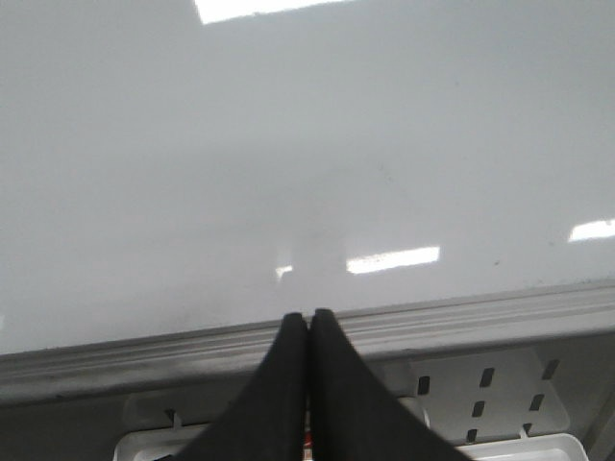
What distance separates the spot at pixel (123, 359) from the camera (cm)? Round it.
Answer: 18 centimetres
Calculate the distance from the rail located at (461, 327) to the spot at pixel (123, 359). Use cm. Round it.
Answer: 13 centimetres
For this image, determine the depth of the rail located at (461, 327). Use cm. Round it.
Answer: 18 centimetres
